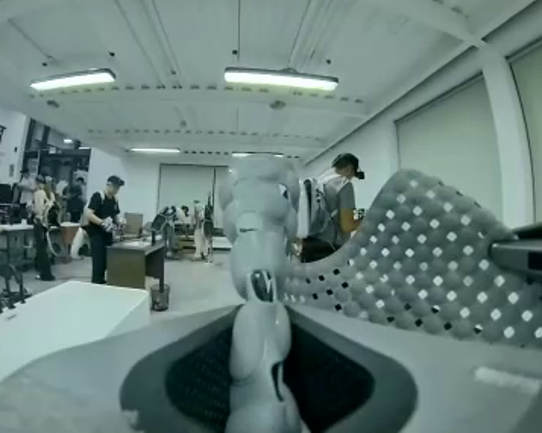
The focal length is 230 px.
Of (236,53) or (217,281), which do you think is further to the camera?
(217,281)

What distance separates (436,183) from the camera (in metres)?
0.269

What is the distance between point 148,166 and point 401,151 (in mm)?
4204

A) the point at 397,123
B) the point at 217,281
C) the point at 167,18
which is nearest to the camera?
the point at 167,18

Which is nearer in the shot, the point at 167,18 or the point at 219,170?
the point at 167,18

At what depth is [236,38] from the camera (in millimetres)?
1707

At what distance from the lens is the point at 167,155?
4.054 meters

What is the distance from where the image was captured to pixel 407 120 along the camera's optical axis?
2.352 m

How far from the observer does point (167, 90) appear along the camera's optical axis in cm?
250.4

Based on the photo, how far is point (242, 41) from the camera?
174.7 centimetres

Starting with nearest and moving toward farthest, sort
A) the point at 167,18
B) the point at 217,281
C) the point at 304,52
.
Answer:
the point at 167,18 → the point at 304,52 → the point at 217,281

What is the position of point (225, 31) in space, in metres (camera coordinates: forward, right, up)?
(1.604, -0.385, 1.624)

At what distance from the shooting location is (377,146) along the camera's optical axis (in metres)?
2.795

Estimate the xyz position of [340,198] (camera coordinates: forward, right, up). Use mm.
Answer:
(1536, 477, 119)

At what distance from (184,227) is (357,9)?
4278mm

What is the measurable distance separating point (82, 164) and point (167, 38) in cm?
348.8

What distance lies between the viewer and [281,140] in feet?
12.971

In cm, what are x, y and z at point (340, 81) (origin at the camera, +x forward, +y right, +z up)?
(230.0, 82.3, 152.3)

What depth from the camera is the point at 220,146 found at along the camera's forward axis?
3908 millimetres

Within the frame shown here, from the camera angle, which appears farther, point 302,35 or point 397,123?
point 397,123

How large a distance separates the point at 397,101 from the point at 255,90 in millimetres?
1736

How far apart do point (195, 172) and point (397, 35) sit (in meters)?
3.878

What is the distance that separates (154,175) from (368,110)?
382.3 cm
